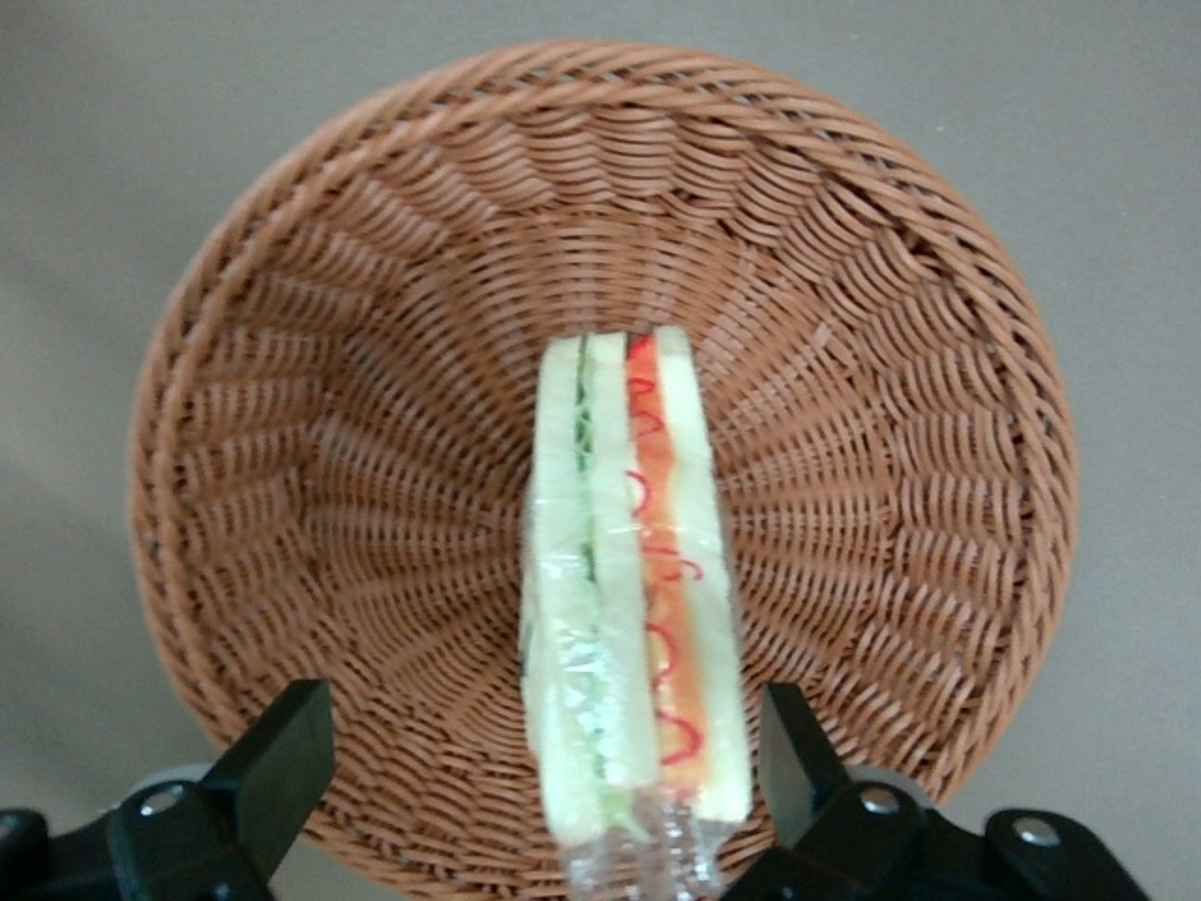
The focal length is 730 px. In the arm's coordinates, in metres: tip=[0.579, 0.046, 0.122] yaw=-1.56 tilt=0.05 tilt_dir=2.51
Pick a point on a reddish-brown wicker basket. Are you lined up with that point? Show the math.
Reddish-brown wicker basket: at (338, 376)
Where the gripper would land: (556, 667)
Offset right in the image: about -0.085 m
Offset up in the image: about 0.062 m
Image right, in the arm's axes = (cos(yaw), sin(yaw)) = (cos(-1.56), sin(-1.56)) = (0.011, -1.000)
Image up, in the arm's axes = (-sin(yaw), cos(yaw)) = (1.000, 0.011)
Move = offset right * image right + offset up * image up = -0.085 * (0.011, -1.000) + 0.062 * (1.000, 0.011) = (0.061, 0.086) m
New position = tip + move = (0.579, 0.046) + (0.061, 0.086) = (0.640, 0.132) m
Distance to move = sqrt(0.061^2 + 0.086^2) = 0.105 m
Lined up (within 0.02 m)? 0.105 >= 0.02, so no
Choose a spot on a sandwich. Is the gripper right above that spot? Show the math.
Sandwich: at (627, 584)
Where the gripper would land: (556, 667)
Offset right in the image: about 0.017 m
Offset up in the image: about 0.015 m
Image right, in the arm's axes = (cos(yaw), sin(yaw)) = (cos(-1.56), sin(-1.56)) = (0.011, -1.000)
Image up, in the arm's axes = (-sin(yaw), cos(yaw)) = (1.000, 0.011)
Move = offset right * image right + offset up * image up = 0.017 * (0.011, -1.000) + 0.015 * (1.000, 0.011) = (0.015, -0.017) m
New position = tip + move = (0.579, 0.046) + (0.015, -0.017) = (0.594, 0.029) m
Distance to move = sqrt(0.015^2 + (-0.017)^2) = 0.023 m
Lined up (within 0.02 m)? 0.023 >= 0.02, so no
